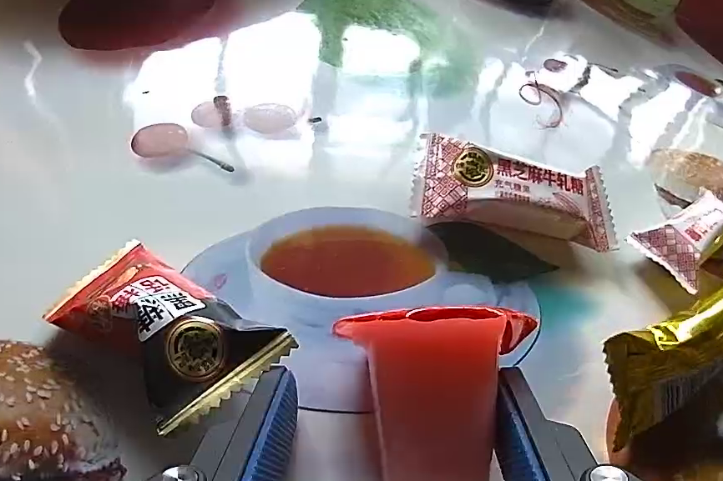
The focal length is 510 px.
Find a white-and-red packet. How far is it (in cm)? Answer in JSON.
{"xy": [513, 192], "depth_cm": 16.3}
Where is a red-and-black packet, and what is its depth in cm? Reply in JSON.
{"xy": [167, 325], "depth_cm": 10.5}
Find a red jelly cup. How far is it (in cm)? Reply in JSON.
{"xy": [434, 408], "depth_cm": 10.3}
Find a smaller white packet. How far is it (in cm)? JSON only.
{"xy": [689, 229], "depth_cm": 17.1}
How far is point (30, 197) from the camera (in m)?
0.143
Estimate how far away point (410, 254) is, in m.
0.161
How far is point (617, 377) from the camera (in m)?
0.132
